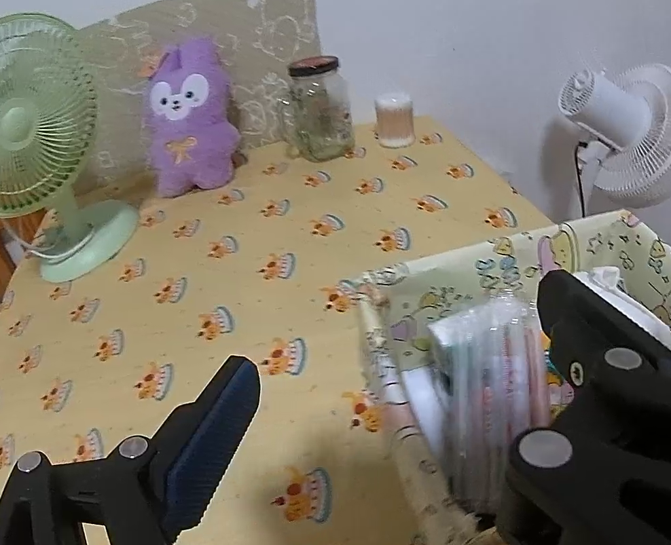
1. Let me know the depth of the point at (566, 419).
2 inches
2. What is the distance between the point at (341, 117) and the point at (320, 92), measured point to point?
2 inches
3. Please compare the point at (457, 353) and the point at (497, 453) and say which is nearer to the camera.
the point at (497, 453)
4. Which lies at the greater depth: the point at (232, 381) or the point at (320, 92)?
the point at (320, 92)
